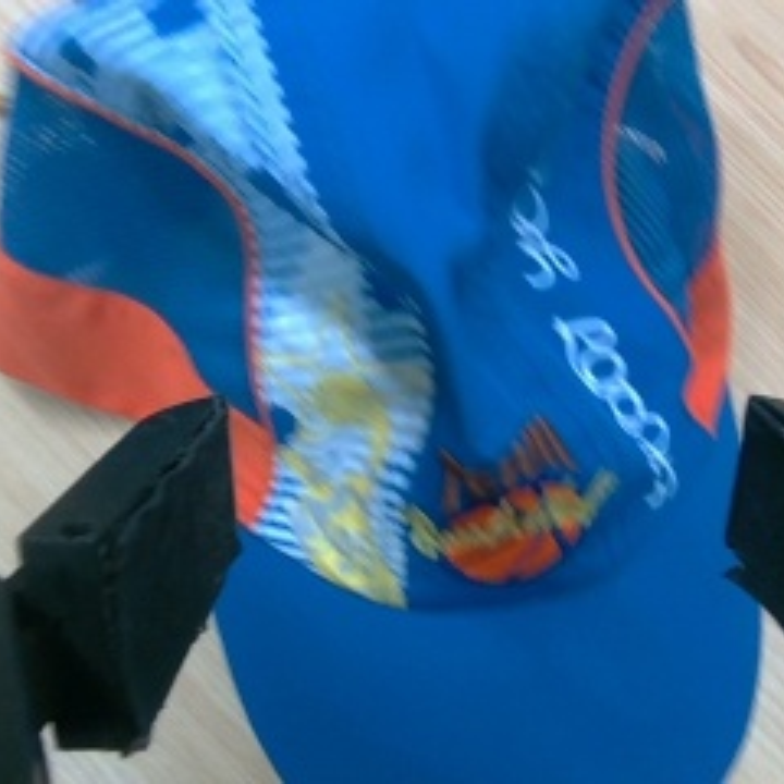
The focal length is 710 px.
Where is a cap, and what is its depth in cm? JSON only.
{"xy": [360, 204], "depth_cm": 12.5}
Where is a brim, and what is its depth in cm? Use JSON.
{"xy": [586, 687], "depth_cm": 17.6}
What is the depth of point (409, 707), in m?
0.171
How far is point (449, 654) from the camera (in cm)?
17.0
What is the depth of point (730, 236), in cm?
23.2
